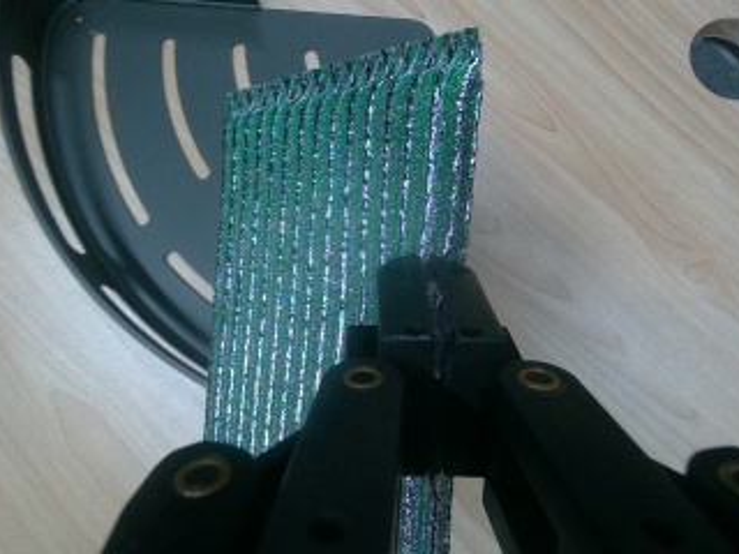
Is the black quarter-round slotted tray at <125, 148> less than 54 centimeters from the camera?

Yep

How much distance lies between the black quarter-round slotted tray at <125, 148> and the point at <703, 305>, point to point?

Roughly 31.7 centimeters

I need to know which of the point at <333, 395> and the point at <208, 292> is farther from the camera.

The point at <208, 292>

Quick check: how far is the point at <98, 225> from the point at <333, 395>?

Roughly 24.6 centimeters

